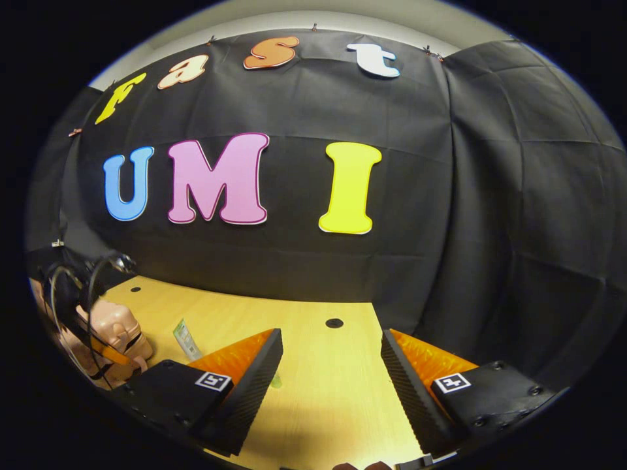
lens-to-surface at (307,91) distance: 536 mm.
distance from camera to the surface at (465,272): 585 mm.
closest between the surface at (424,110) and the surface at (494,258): The surface at (494,258).
